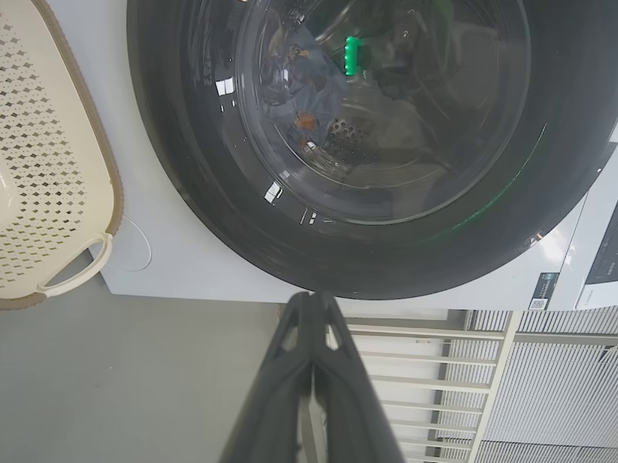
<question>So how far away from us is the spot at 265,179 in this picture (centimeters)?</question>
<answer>about 42.4 centimeters</answer>
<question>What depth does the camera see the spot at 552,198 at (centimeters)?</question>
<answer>about 35.4 centimeters</answer>
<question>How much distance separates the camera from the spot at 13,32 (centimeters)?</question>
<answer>about 36.4 centimeters</answer>
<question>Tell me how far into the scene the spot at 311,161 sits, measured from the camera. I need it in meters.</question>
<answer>about 0.464 meters</answer>
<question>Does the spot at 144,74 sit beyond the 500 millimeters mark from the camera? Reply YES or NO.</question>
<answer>NO</answer>
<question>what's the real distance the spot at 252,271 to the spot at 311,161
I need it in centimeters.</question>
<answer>about 17.4 centimeters</answer>
